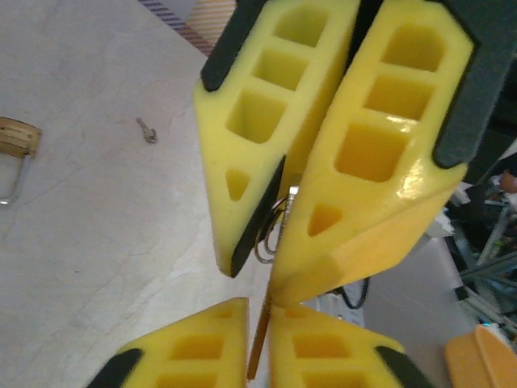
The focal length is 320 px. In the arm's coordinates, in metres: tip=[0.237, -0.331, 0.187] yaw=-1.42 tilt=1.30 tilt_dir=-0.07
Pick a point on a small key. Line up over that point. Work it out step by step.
Small key: pixel (149, 133)
Going straight down, the gripper lands at: (256, 315)
Error right in the image ~ -0.020 m
Error up in the image ~ 0.252 m
Image right, in the arm's axes = (cos(yaw), sin(yaw)) = (cos(-1.42), sin(-1.42)) = (0.150, -0.989)
Image up, in the arm's axes = (-sin(yaw), cos(yaw)) = (0.989, 0.150)
Move = error right * image right + error up * image up = -0.020 * (0.150, -0.989) + 0.252 * (0.989, 0.150) = (0.246, 0.058) m
New position = tip + move = (0.237, -0.331) + (0.246, 0.058) = (0.483, -0.273) m
Distance to move = sqrt(0.246**2 + 0.058**2) = 0.253 m
Lined up before the move (within 0.02 m)? 0.253 >= 0.02, so no
